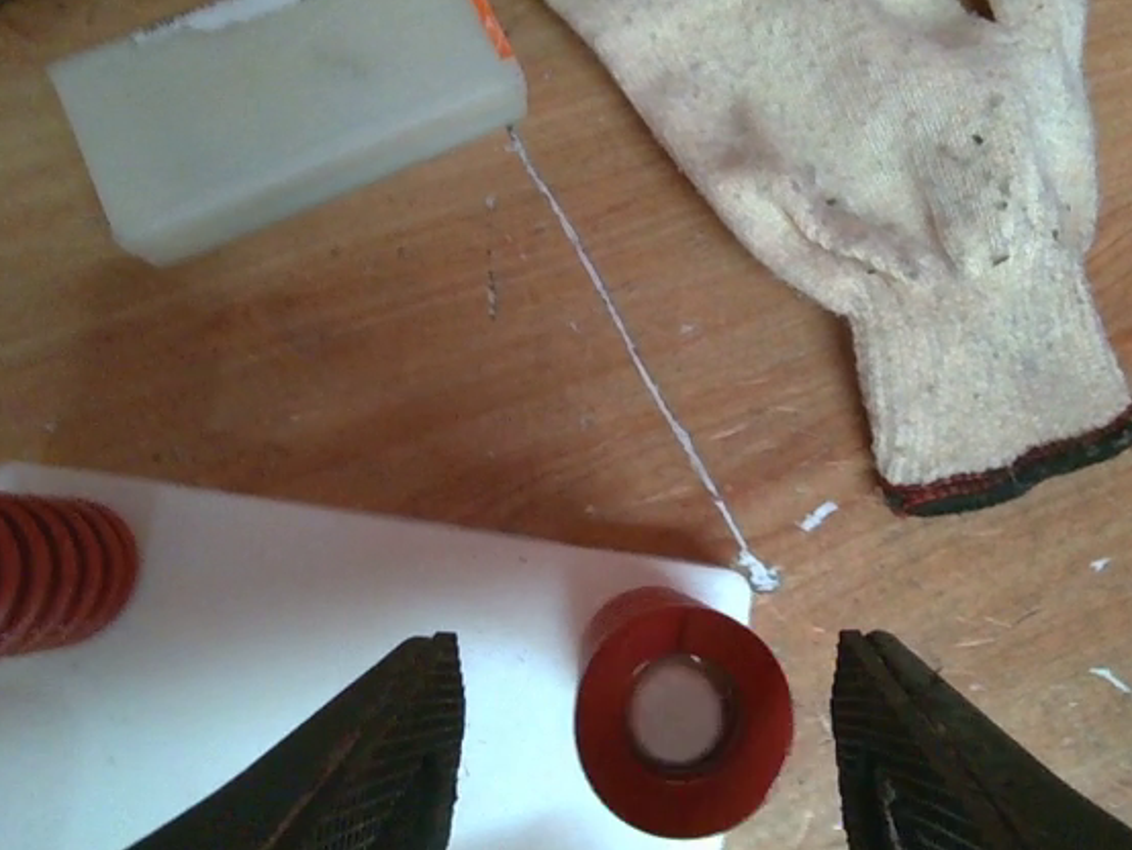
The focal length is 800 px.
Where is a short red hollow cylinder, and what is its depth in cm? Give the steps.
Pixel: (681, 710)
Edge pixels: (623, 821), (726, 616)
Span in pixels = √((726 - 623)² + (821 - 616)²) = 229 px
Real span ≈ 2.9 cm
Distance from the camera = focal length · real span / span in pixels = 800 · 2.9 / 229 = 10.1 cm
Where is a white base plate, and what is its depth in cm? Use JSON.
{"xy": [280, 705], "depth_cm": 15.8}
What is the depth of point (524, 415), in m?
0.186
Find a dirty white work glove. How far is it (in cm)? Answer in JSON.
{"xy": [871, 135], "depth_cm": 19.3}
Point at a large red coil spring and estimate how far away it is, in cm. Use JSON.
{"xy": [43, 573], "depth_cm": 13.2}
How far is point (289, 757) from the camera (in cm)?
6.3
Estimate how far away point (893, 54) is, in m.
0.187
